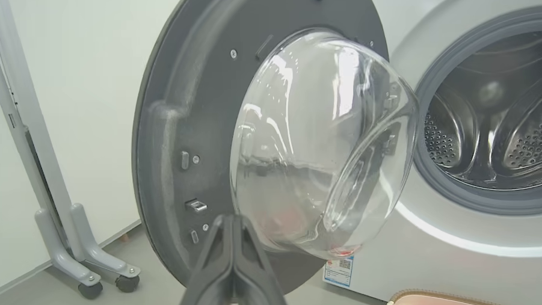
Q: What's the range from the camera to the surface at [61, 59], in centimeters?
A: Roughly 73.1 cm.
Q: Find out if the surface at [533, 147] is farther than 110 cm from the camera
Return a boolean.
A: false
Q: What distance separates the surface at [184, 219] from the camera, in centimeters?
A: Its depth is about 26.5 cm.
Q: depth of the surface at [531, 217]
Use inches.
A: 21.1 in, roughly.
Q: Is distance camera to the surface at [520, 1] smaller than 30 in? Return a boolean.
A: true
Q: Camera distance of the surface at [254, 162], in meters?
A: Estimated at 0.298 m.
